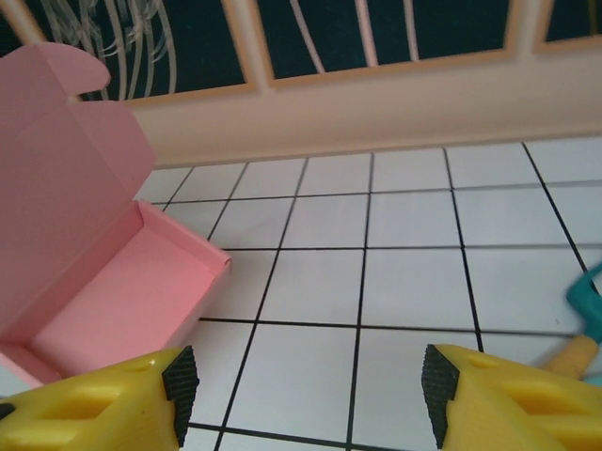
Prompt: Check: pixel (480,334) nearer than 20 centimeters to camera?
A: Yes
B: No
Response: B

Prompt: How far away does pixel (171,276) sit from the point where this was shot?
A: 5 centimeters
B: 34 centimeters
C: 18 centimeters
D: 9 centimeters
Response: B

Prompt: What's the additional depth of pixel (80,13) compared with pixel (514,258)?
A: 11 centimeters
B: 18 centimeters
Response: B

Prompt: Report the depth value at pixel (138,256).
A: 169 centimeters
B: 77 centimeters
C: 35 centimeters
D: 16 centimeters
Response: C

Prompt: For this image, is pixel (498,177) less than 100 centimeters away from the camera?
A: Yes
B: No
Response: A

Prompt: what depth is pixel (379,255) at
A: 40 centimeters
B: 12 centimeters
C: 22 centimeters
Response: A

